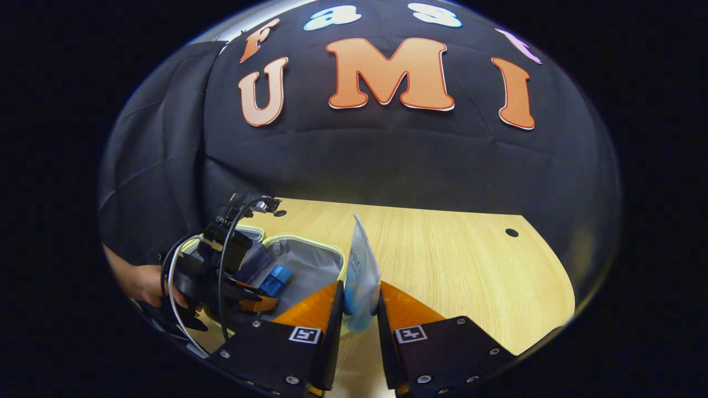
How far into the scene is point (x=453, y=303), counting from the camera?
0.261 m.

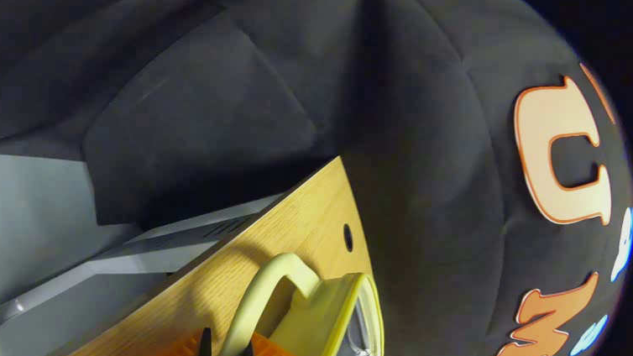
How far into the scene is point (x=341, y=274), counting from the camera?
0.430 m.

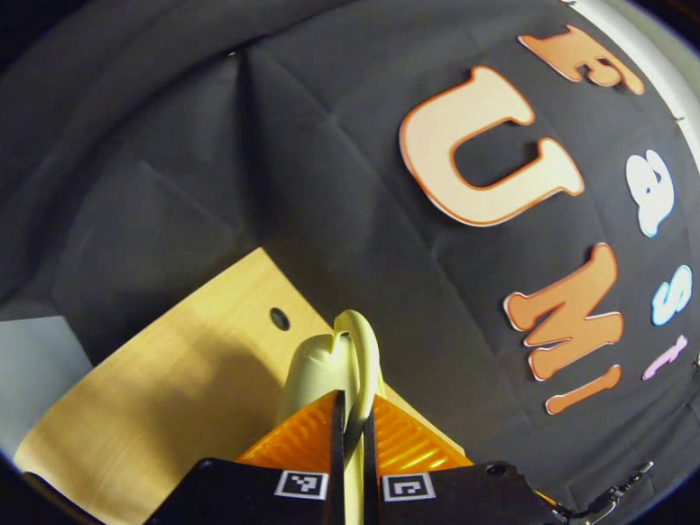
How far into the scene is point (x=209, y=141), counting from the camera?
0.522 m.

